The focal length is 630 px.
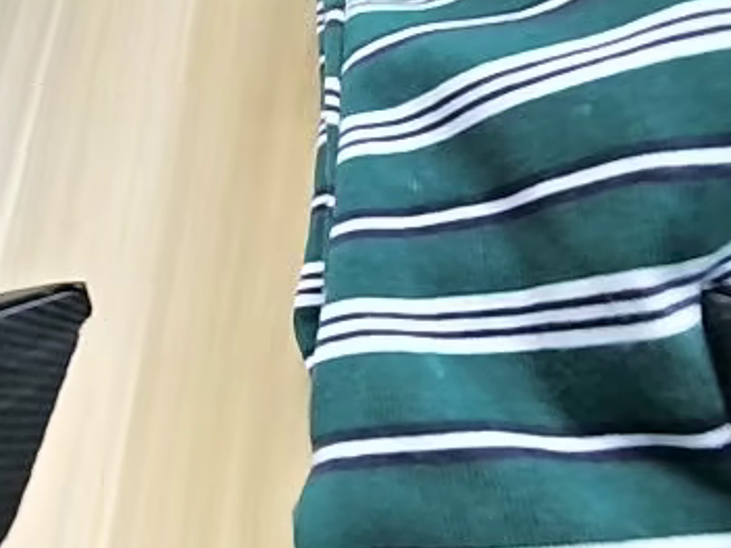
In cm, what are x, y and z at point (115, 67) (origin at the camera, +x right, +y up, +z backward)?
(-10.6, 8.7, -26.3)

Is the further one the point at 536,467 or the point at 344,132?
the point at 344,132

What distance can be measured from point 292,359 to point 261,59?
0.098 m

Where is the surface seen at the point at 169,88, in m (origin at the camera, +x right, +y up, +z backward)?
(-0.072, 0.068, -0.228)

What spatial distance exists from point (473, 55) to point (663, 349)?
61 mm

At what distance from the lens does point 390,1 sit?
0.446ft

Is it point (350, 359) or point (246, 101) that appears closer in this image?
point (350, 359)

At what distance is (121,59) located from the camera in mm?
262

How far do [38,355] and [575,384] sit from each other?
2.98 inches

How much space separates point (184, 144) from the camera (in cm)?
21.2

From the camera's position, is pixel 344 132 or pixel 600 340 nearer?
pixel 600 340

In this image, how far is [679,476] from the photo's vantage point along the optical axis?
3.48 inches

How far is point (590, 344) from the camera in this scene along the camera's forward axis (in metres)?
0.094

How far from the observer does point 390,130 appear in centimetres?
12.2

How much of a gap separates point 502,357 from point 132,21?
23.5 centimetres

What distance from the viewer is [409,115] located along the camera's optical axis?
120mm

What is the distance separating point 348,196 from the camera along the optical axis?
12.1 cm

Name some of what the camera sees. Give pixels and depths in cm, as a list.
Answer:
- striped cloth (580, 103): 9.6 cm
